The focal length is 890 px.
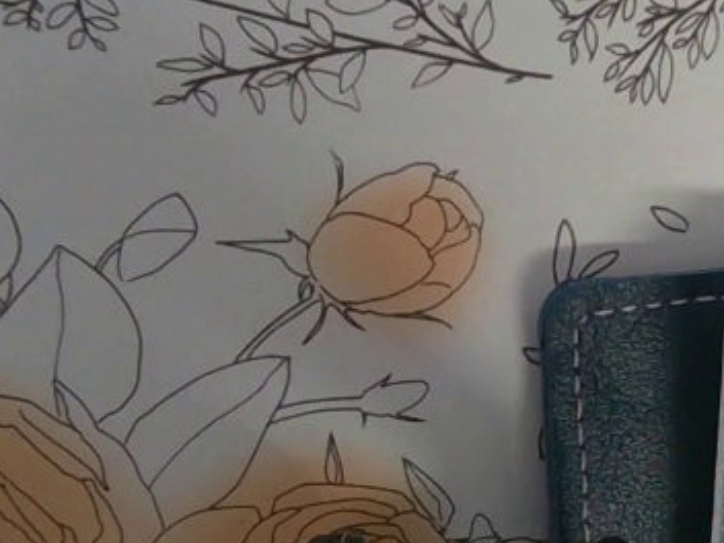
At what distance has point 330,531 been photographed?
0.101 metres

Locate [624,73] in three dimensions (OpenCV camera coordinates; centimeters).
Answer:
(2.9, -2.2, 9.6)

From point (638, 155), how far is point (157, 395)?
0.192 feet

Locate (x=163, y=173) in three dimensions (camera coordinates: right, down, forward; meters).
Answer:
(-0.020, -0.010, 0.092)

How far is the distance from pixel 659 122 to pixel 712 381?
3.0cm

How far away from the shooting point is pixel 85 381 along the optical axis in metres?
0.095

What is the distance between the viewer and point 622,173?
9.8 cm

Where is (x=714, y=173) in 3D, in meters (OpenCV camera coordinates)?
(0.041, -0.011, 0.099)

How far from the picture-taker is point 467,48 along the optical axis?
93 millimetres

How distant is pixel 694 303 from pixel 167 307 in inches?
2.29

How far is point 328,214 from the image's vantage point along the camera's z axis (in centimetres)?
9.5

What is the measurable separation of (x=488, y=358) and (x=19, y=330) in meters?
0.049

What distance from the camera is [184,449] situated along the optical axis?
0.097 m

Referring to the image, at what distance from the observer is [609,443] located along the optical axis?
99 millimetres

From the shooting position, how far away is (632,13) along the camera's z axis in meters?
0.095

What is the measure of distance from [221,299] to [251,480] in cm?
2.0

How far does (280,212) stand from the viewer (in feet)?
0.308
